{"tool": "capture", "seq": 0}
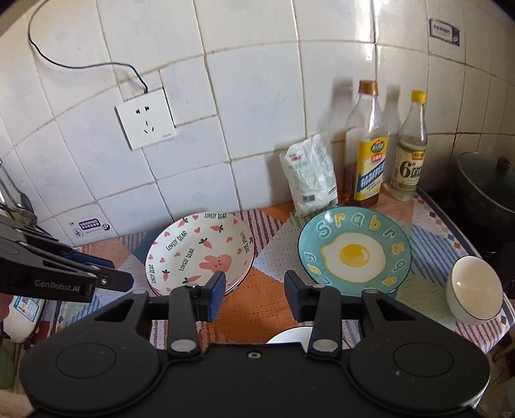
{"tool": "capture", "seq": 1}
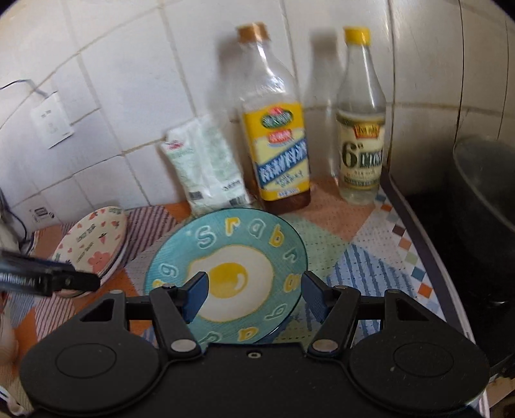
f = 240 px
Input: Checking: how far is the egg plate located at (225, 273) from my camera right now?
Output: 291 mm
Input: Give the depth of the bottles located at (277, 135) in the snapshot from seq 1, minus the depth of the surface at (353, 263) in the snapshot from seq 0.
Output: -102 mm
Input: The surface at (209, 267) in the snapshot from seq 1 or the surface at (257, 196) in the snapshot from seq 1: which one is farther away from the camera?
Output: the surface at (257, 196) in the snapshot from seq 1
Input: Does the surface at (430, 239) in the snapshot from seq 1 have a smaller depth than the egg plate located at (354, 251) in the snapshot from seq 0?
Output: yep
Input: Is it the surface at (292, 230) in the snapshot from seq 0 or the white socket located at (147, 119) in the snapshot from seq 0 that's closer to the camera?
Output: the white socket located at (147, 119) in the snapshot from seq 0
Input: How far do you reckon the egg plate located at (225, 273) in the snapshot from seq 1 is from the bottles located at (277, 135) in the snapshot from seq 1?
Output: 179 mm
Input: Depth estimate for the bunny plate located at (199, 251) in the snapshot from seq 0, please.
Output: 439 mm
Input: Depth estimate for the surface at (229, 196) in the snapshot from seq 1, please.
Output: 358 mm
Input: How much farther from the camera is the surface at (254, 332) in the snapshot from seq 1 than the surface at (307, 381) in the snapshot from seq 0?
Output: 171 mm
